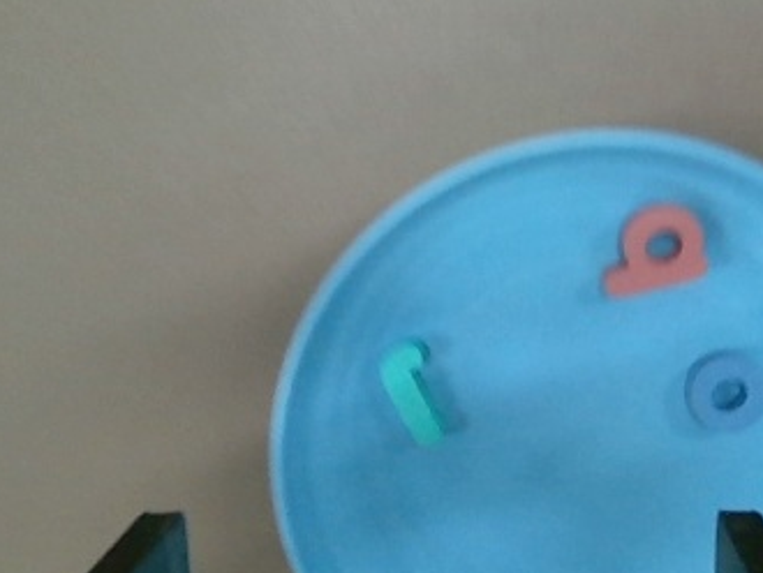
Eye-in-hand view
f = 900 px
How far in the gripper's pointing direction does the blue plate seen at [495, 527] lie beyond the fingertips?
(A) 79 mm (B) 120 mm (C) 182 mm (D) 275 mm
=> (B) 120 mm
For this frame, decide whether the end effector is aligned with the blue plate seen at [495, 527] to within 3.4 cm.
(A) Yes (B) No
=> (B) No
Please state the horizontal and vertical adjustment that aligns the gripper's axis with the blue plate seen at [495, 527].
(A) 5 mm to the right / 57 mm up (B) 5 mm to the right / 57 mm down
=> (B) 5 mm to the right / 57 mm down
